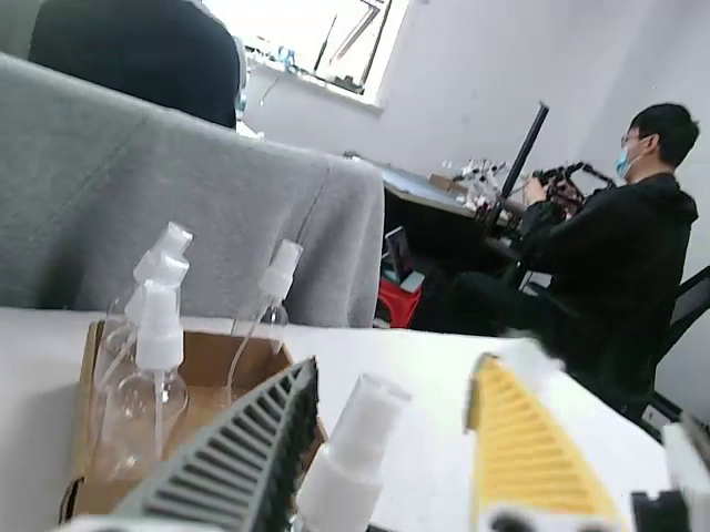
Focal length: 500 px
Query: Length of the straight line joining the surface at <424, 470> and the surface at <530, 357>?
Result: around 42 cm
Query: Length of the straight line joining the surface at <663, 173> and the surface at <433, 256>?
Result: around 127 cm
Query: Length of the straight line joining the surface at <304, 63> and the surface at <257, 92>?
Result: around 30 cm
